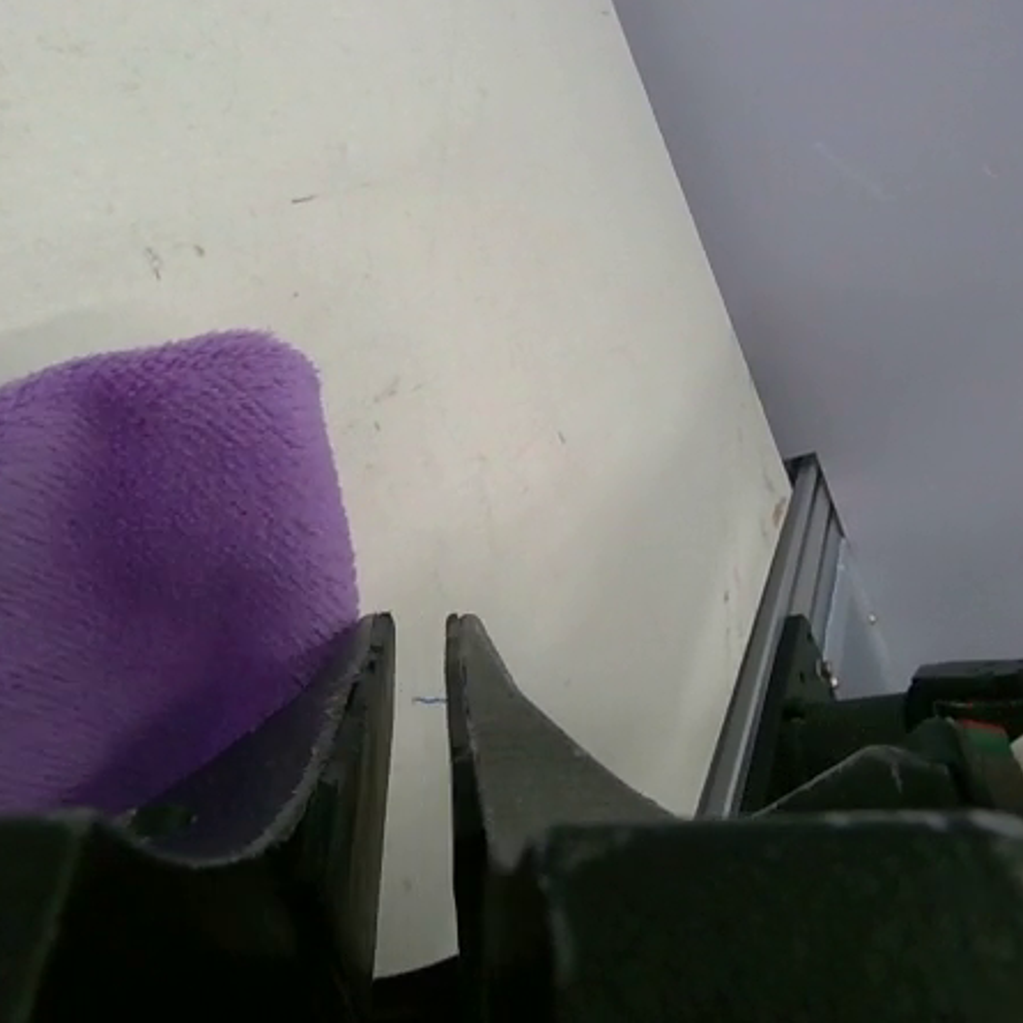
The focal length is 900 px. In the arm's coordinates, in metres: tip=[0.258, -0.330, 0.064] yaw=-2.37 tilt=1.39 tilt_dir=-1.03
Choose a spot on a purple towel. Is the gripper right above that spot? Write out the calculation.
Purple towel: pixel (26, 596)
Going straight down, the gripper lands at: (191, 675)
Error right in the image ≈ -0.049 m
Error up in the image ≈ -0.001 m
Image right, in the arm's axes = (cos(yaw), sin(yaw)) = (cos(-2.37), sin(-2.37)) = (-0.717, -0.697)
Image up, in the arm's axes = (-sin(yaw), cos(yaw)) = (0.697, -0.717)
Move = error right · image right + error up · image up = -0.049 · (-0.717, -0.697) + (-0.001) · (0.697, -0.717) = (0.034, 0.035) m
New position = tip + move = (0.258, -0.330) + (0.034, 0.035) = (0.292, -0.295) m
Distance to move = √(0.034² + 0.035²) = 0.049 m
Lined up (within 0.02 m)? 0.049 ≥ 0.02, so no
